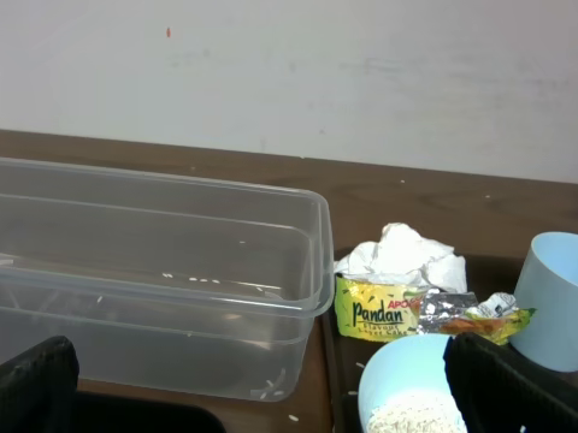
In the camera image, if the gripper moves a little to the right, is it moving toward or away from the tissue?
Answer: toward
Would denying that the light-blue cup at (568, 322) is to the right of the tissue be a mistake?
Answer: yes
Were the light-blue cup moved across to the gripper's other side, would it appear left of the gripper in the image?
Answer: yes
